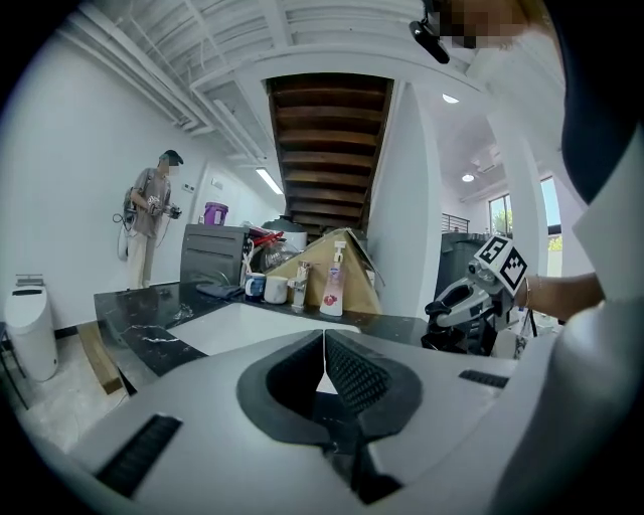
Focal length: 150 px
<question>How far into the scene is pixel (380, 248), counting from the camera? I need it in centimeters. Digits only.</question>
<answer>168</answer>
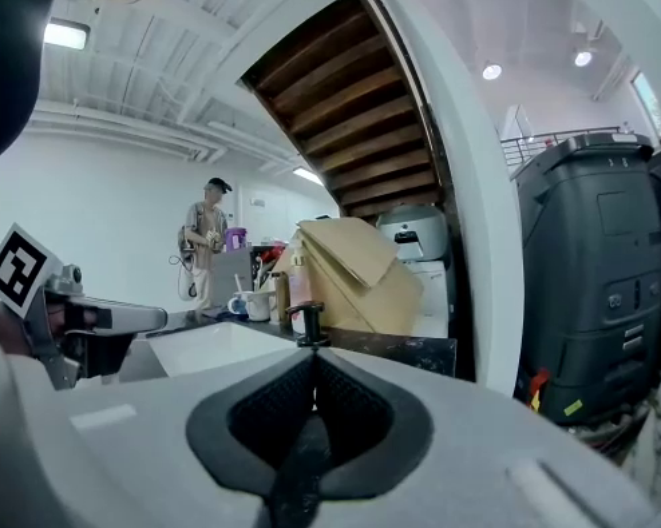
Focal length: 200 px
<question>How far into the scene is pixel (452, 106), counting from the camera? I need it in centimeters. Digits only.</question>
<answer>53</answer>
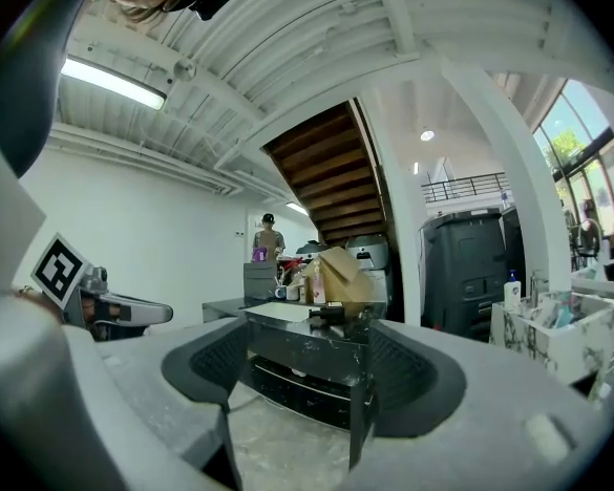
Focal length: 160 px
<question>How far into the scene is pixel (288, 124), counting from the camera? I need it in centimeters. Digits only.</question>
<answer>151</answer>
